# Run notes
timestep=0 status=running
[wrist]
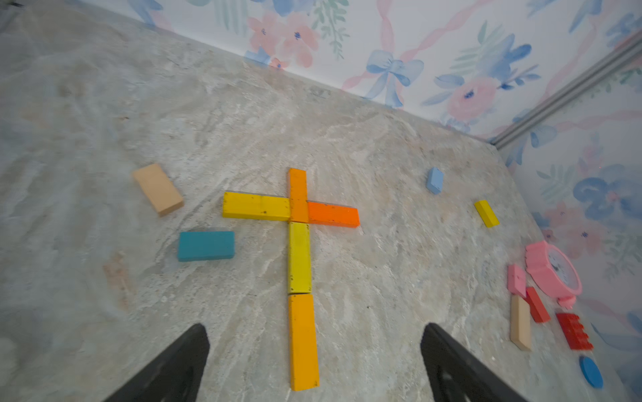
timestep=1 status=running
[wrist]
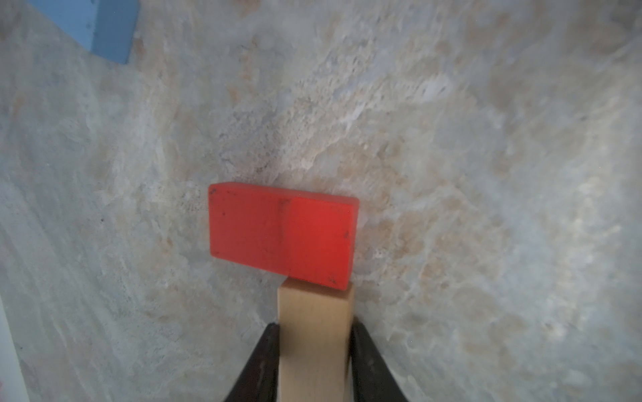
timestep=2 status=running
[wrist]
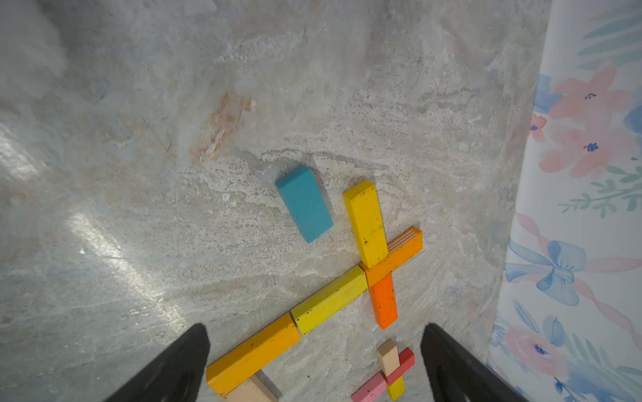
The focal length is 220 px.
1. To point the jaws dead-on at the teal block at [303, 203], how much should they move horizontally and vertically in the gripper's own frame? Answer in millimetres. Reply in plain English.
11mm left and 5mm up, roughly.
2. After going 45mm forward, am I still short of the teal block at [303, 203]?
Yes
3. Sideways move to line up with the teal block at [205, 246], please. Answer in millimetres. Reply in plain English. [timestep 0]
Should be 129mm left.
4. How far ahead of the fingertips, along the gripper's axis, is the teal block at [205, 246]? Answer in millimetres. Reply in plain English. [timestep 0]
About 149mm along the axis.
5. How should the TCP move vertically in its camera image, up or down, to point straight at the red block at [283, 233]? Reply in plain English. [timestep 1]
I'd say up.
